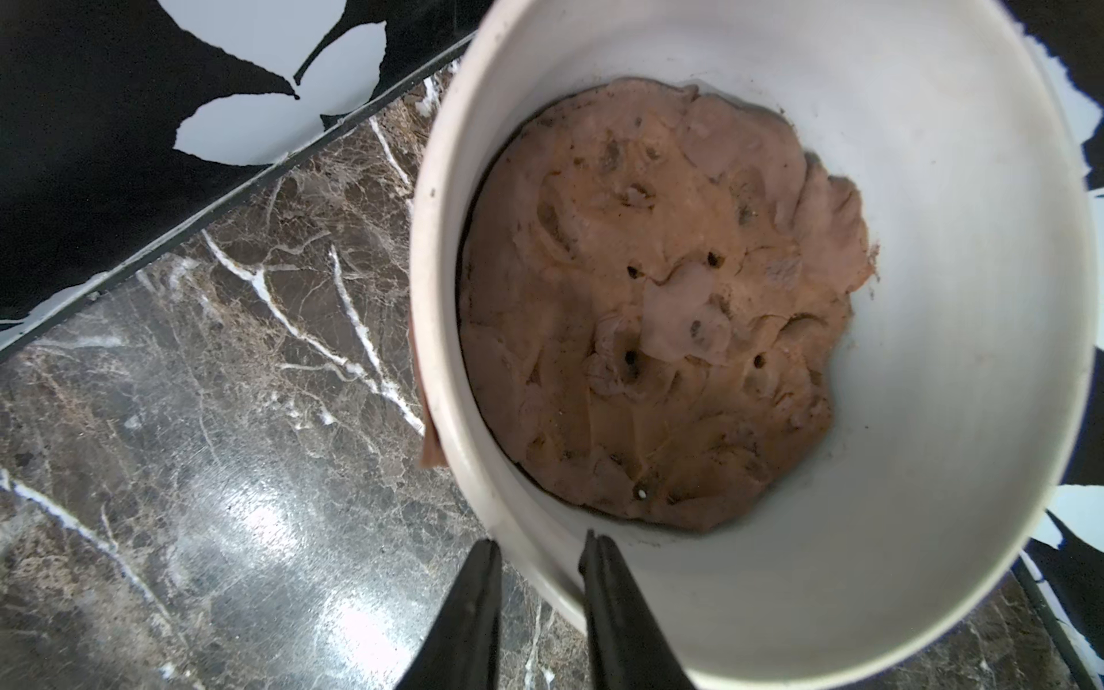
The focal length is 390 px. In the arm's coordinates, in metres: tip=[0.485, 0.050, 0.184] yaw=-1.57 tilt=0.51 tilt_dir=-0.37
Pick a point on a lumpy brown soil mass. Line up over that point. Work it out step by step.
Lumpy brown soil mass: at (657, 298)
Going straight down, the gripper lands at: (543, 553)
Gap right in the image ≈ 0.057 m
Gap up in the image ≈ 0.064 m
Image right, in the arm's axes = (cos(yaw), sin(yaw)) = (cos(-1.57), sin(-1.57)) = (0.001, -1.000)
Image up, in the arm's axes = (-sin(yaw), cos(yaw)) = (1.000, 0.001)
Move = gap right · image right + gap up · image up = 0.057 · (0.001, -1.000) + 0.064 · (1.000, 0.001) = (0.064, -0.057) m
New position = tip + move = (0.485, 0.050) + (0.064, -0.057) = (0.549, -0.007) m
Length of the move = √(0.064² + (-0.057)²) = 0.086 m
Already lined up (within 0.02 m)? 0.086 ≥ 0.02, so no
